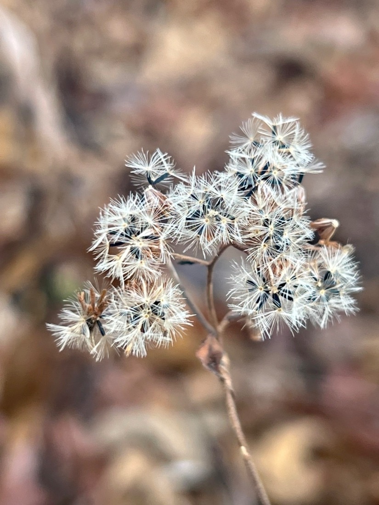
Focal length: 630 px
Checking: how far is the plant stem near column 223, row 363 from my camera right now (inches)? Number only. 4
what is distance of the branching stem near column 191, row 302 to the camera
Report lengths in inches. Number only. 4
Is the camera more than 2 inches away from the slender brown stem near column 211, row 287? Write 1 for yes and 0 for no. 1
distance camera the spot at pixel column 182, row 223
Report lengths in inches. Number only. 4
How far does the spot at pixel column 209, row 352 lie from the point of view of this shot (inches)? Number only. 4
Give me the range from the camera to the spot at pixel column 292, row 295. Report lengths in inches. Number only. 4
